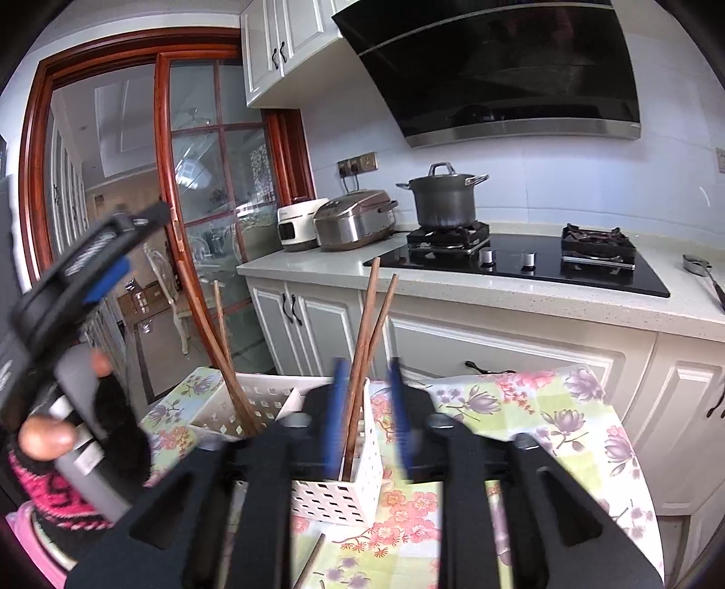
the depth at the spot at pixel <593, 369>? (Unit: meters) From the viewpoint of this photo, the spot at pixel <593, 369> is 0.411 meters away.
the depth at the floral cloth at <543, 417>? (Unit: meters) From the viewpoint of this photo, the floral cloth at <543, 417> is 0.298 meters away.
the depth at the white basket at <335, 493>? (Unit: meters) From the viewpoint of this photo, the white basket at <335, 493> is 0.185 meters away.
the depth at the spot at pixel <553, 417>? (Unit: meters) From the viewpoint of this photo, the spot at pixel <553, 417> is 0.292 meters away.
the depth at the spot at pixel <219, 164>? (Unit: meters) From the viewpoint of this photo, the spot at pixel <219, 164> is 1.234 meters away.
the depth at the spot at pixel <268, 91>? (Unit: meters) From the viewpoint of this photo, the spot at pixel <268, 91> is 1.006 meters away.
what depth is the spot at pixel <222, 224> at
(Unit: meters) From the viewpoint of this photo, the spot at pixel <222, 224> is 1.320 meters away.
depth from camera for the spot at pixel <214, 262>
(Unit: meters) The distance between the lens and the spot at pixel <214, 262> is 1.323 meters.
